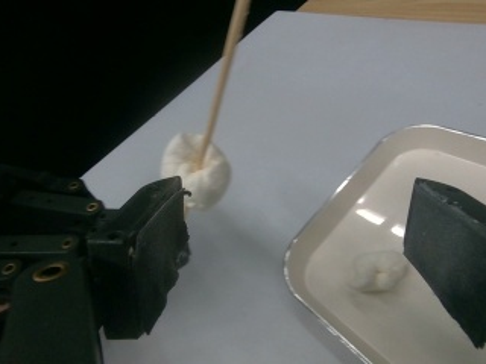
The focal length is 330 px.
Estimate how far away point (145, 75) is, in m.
0.75
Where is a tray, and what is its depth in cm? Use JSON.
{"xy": [394, 325], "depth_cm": 17.8}
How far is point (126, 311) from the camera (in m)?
0.07
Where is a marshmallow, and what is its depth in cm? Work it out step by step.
Pixel: (380, 267)
Endpoints: (352, 274), (406, 268)
Size in pixels = sqrt((406 - 352)**2 + (274 - 268)**2) = 54 px
Actual size ~ 3.1 cm
Depth = focal length * actual size / size in pixels = 330 * 3.1 / 54 = 18.9 cm
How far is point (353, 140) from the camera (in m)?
0.28
